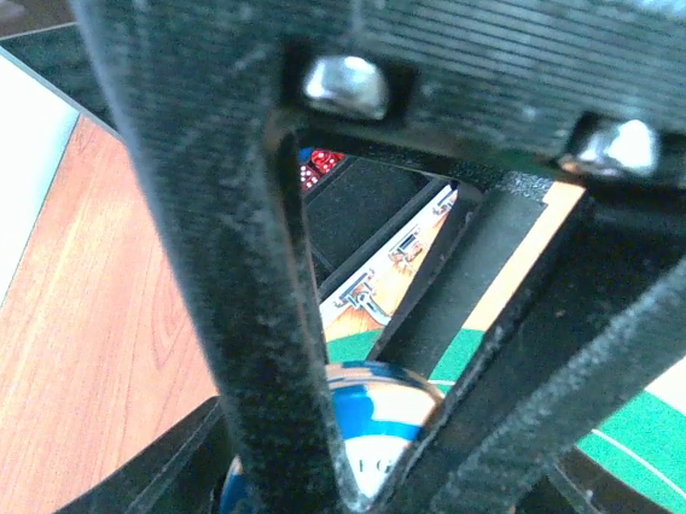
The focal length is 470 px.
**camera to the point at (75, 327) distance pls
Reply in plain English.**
424 mm from the camera.

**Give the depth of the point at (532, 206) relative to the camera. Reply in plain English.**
That's 83 mm.

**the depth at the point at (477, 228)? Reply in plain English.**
84 mm or so.

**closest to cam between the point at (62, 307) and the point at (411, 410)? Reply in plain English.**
Looks like the point at (411, 410).

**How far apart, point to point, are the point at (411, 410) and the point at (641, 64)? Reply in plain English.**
Just about 44 mm.

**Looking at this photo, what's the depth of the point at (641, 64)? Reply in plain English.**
Maybe 33 mm.

